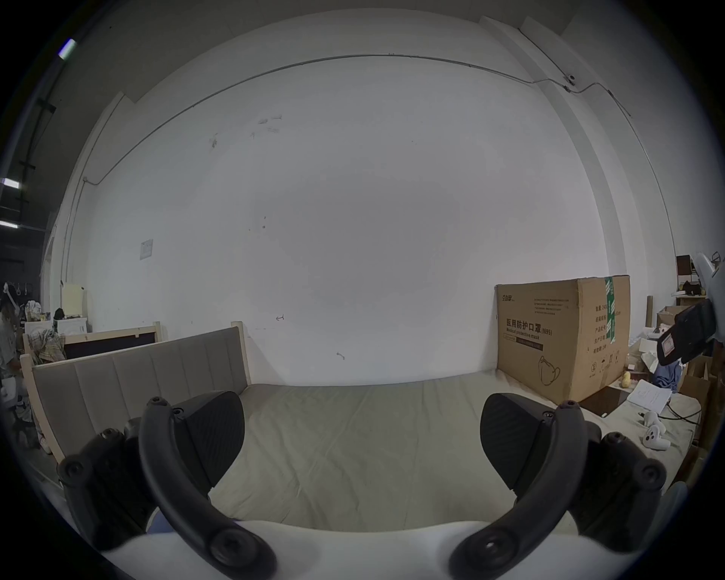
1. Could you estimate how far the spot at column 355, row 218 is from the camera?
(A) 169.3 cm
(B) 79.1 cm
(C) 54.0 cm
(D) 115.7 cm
D
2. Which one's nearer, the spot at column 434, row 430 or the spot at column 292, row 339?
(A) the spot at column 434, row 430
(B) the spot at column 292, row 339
A
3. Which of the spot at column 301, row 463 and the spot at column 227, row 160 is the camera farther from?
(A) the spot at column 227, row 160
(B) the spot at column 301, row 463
A
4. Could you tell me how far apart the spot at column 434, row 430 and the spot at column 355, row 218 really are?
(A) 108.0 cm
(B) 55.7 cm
A
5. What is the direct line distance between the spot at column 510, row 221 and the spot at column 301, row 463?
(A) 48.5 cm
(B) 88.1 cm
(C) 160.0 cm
C
